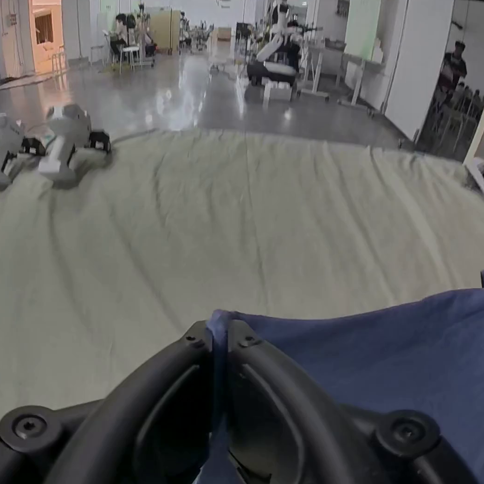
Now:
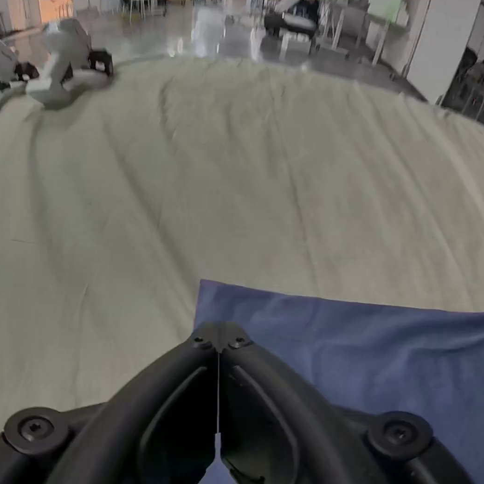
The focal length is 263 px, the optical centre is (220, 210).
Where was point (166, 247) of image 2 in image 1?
[166, 313]
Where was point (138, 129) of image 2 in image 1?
[138, 214]
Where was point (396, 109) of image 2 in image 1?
[362, 166]
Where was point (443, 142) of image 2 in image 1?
[404, 192]
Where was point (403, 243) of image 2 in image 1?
[348, 297]
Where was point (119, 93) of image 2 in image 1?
[118, 174]
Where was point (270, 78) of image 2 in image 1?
[247, 151]
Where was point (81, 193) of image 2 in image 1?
[99, 272]
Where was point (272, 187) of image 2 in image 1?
[243, 262]
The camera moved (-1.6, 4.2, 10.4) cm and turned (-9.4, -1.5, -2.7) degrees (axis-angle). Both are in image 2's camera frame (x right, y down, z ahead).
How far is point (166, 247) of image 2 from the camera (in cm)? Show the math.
In image 1: (166, 313)
Lens distortion: too large to triangulate
Depth by eye ≈ 23.1 cm
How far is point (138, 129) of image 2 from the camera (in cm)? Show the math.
In image 1: (138, 214)
Lens distortion: too large to triangulate
Depth by eye ≈ 36.1 cm
